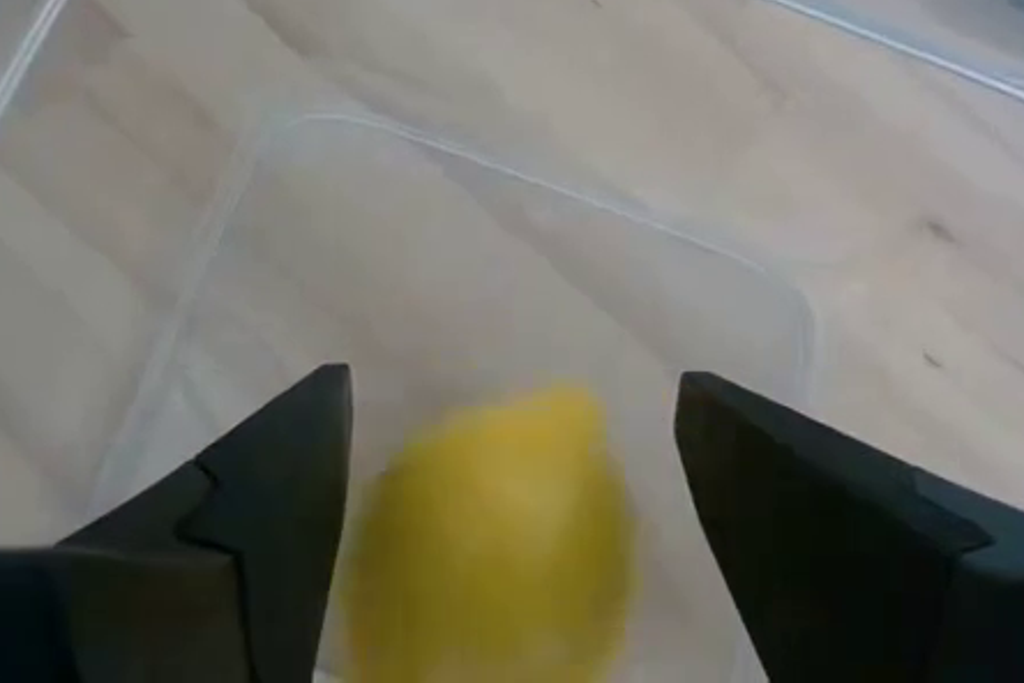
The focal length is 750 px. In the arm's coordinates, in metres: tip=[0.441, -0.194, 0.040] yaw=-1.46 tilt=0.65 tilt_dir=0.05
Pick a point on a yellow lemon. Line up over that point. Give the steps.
Yellow lemon: pixel (497, 529)
Spot straight below the gripper: (485, 421)
Gap right in the image ≈ 0.001 m
Gap up in the image ≈ -0.018 m
Image right, in the arm's axes = (cos(yaw), sin(yaw)) = (cos(-1.46), sin(-1.46)) = (0.111, -0.994)
Image up, in the arm's axes = (-sin(yaw), cos(yaw)) = (0.994, 0.111)
Move = gap right × image right + gap up × image up = 0.001 × (0.111, -0.994) + (-0.018) × (0.994, 0.111) = (-0.018, -0.003) m
New position = tip + move = (0.441, -0.194) + (-0.018, -0.003) = (0.423, -0.197) m
Length of the move = √((-0.018)² + (-0.003)²) = 0.018 m
Lined up to begin with (within 0.02 m)? 0.018 < 0.02, so yes
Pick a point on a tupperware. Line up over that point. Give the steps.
Tupperware: pixel (995, 107)
Spot straight below the gripper: (485, 421)
Gap right in the image ≈ 0.123 m
Gap up in the image ≈ 0.074 m
Image right, in the arm's axes = (cos(yaw), sin(yaw)) = (cos(-1.46), sin(-1.46)) = (0.111, -0.994)
Image up, in the arm's axes = (-sin(yaw), cos(yaw)) = (0.994, 0.111)
Move = gap right × image right + gap up × image up = 0.123 × (0.111, -0.994) + 0.074 × (0.994, 0.111) = (0.087, -0.114) m
New position = tip + move = (0.441, -0.194) + (0.087, -0.114) = (0.528, -0.308) m
Length of the move = √(0.087² + (-0.114)²) = 0.143 m
Lined up to begin with (within 0.02 m)? 0.143 ≥ 0.02, so no
